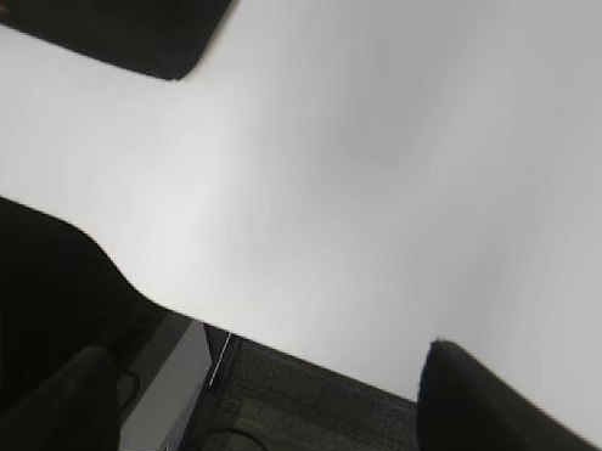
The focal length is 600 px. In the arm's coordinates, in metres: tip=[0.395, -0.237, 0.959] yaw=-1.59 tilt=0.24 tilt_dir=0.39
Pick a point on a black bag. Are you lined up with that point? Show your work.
Black bag: pixel (127, 32)
Where the gripper would land: (298, 241)
Error right in the picture ≈ -0.076 m
Error up in the picture ≈ 0.098 m
Picture right, in the arm's axes = (cos(yaw), sin(yaw)) = (cos(-1.59), sin(-1.59)) = (-0.019, -1.000)
Picture up, in the arm's axes = (-sin(yaw), cos(yaw)) = (1.000, -0.019)
Move = error right · picture right + error up · picture up = -0.076 · (-0.019, -1.000) + 0.098 · (1.000, -0.019) = (0.099, 0.074) m
Target = tip + move = (0.395, -0.237) + (0.099, 0.074) = (0.494, -0.163) m
Length of the move = √(0.099² + 0.074²) = 0.124 m
Lined up (within 0.02 m)? 0.124 ≥ 0.02, so no
